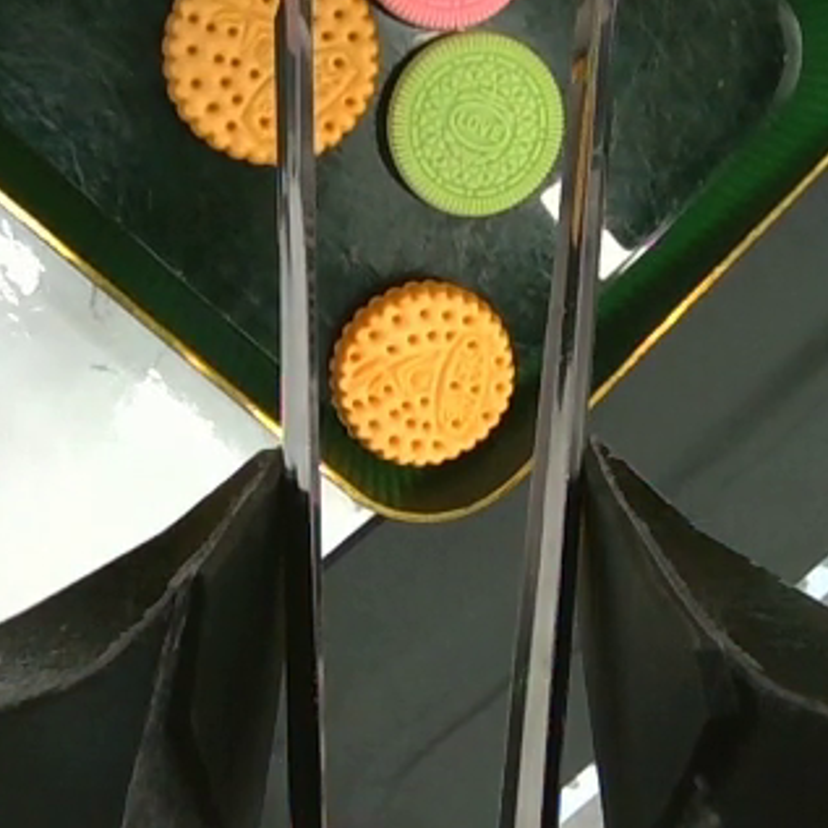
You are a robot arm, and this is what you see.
Question: Camera-to-scalloped orange cookie seen at column 421, row 361 range?
A) 11.9 centimeters
B) 25.9 centimeters
Answer: B

Question: The scalloped orange cookie seen at column 421, row 361 width?
A) 2.9 centimeters
B) 7.9 centimeters
C) 4.8 centimeters
D) 1.7 centimeters
Answer: C

